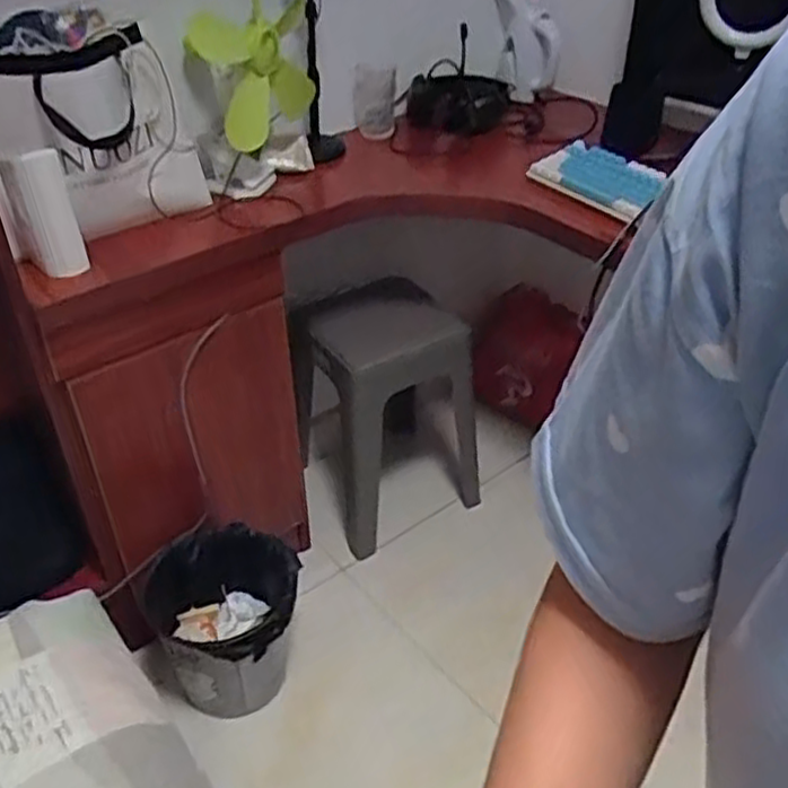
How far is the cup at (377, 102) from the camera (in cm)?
157.8
